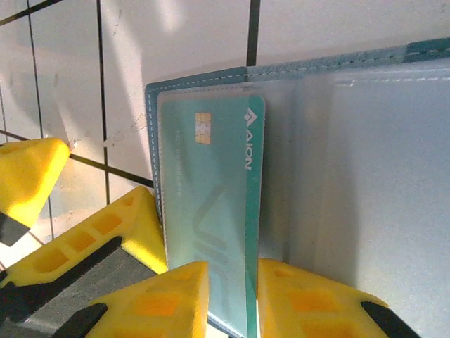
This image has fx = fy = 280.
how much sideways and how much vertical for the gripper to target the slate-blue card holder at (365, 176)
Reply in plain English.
The in-plane displacement between the gripper axis and the slate-blue card holder at (365, 176) amounts to 3.6 centimeters to the right and 3.8 centimeters up.
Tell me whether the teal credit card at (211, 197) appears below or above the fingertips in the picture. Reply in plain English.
The teal credit card at (211, 197) appears above the fingertips in the picture.
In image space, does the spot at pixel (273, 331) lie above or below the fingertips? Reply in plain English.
In the frame, the spot at pixel (273, 331) is below the fingertips.
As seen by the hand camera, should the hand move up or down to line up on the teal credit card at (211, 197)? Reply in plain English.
In my own camera frame, to point at the teal credit card at (211, 197) I have to go up.
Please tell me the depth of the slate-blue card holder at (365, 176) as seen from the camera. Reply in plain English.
The depth at the slate-blue card holder at (365, 176) is 7.4 centimeters.
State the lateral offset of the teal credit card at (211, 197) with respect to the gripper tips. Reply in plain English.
The left-right offset of the teal credit card at (211, 197) with respect to the end effector is 0.7 centimeters to the left.
